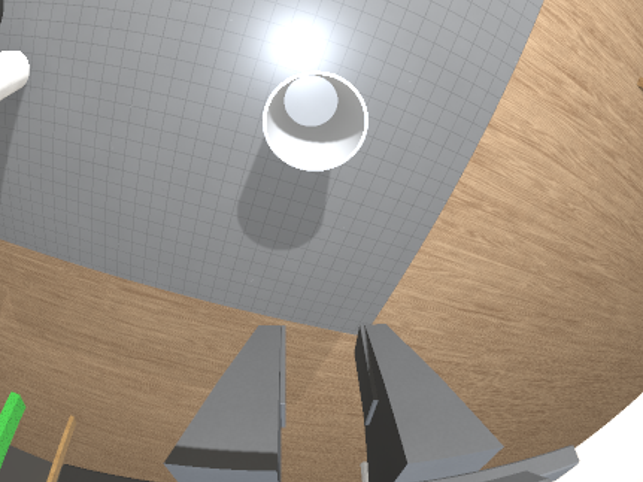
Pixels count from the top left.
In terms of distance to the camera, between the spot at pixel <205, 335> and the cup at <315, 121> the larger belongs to the spot at pixel <205, 335>.
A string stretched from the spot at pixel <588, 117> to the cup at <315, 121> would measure 136.3 centimetres.
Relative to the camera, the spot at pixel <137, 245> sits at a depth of 46.6 centimetres.
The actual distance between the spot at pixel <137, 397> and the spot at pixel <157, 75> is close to 222.8 centimetres.
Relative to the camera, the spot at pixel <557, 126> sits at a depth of 116.9 centimetres.
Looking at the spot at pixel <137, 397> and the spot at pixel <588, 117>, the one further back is the spot at pixel <137, 397>.
